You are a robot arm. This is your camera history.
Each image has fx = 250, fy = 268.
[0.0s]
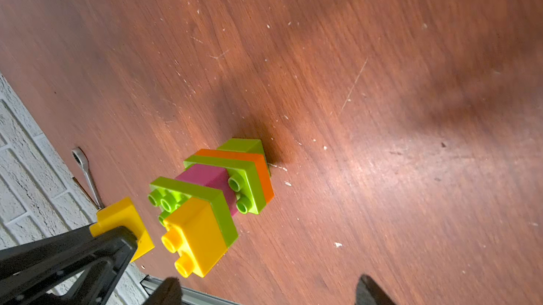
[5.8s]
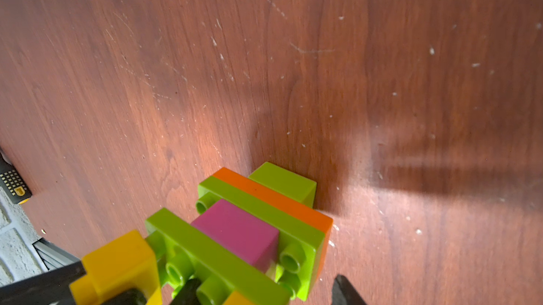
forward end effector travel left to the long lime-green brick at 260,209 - 0.023 m
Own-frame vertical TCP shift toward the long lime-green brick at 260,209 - up
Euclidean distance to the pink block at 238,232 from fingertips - 0.025 m
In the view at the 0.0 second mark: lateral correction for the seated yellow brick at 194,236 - left: 0.038 m
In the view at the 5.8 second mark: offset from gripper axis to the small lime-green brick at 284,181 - right: 0.007 m; up: 0.017 m
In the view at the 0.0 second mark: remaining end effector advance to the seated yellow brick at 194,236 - 0.029 m
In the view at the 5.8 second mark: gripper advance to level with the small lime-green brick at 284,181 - 0.046 m
